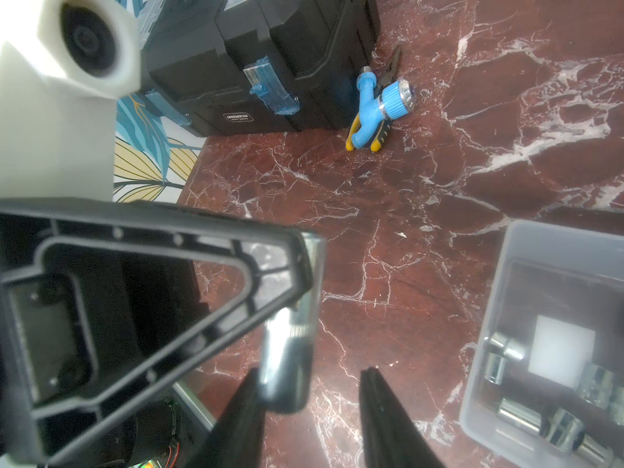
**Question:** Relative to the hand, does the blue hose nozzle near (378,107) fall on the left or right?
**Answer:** right

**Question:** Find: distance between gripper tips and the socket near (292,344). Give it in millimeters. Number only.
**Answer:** 30

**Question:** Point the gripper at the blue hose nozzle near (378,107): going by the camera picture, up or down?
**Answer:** up

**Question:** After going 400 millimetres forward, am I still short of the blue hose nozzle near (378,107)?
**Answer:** no

